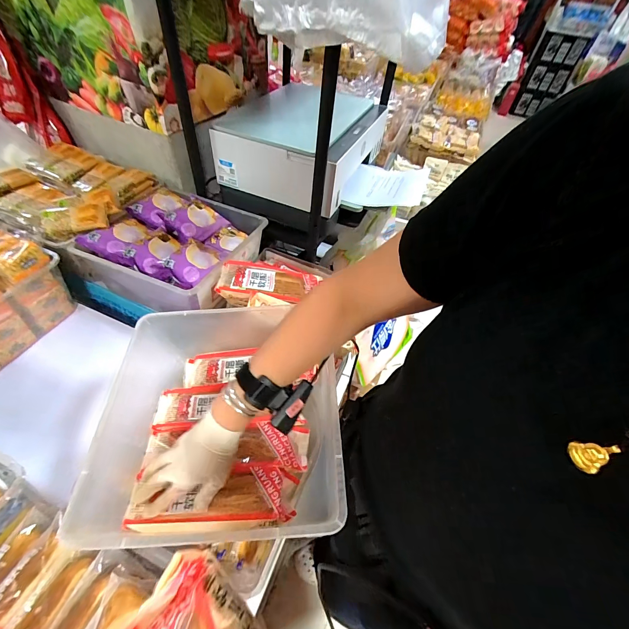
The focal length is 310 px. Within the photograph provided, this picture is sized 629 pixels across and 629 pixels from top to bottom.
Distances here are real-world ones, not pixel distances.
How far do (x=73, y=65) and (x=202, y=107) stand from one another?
0.862 feet

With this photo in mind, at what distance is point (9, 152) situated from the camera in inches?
29.00

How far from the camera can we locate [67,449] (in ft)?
1.668

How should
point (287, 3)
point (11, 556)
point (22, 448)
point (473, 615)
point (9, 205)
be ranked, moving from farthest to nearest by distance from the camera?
1. point (9, 205)
2. point (22, 448)
3. point (11, 556)
4. point (287, 3)
5. point (473, 615)

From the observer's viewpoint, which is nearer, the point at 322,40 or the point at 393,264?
the point at 393,264

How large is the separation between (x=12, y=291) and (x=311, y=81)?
4.718ft

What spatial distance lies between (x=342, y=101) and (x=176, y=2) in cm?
42.5

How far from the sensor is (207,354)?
0.540m

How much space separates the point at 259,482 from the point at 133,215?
0.604m

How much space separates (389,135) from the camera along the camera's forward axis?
100.1cm

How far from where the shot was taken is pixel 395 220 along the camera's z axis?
1.110m

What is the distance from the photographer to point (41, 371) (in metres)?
0.598

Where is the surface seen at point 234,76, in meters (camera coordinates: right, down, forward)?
(-0.197, -0.584, 0.762)

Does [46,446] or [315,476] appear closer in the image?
[315,476]

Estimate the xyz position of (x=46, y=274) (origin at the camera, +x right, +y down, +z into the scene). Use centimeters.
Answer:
(-50.1, -7.6, 58.3)

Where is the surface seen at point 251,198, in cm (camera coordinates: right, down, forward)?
(-15.4, -28.4, 76.3)

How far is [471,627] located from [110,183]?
36.78 inches

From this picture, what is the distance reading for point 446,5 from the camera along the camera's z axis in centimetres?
38.6

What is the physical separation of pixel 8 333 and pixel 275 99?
79.8 cm

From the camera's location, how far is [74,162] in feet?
2.387

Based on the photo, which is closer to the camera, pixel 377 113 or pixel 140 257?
pixel 140 257

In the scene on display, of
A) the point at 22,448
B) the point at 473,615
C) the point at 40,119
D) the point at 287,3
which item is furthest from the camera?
the point at 40,119

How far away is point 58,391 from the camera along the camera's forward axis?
57.2cm
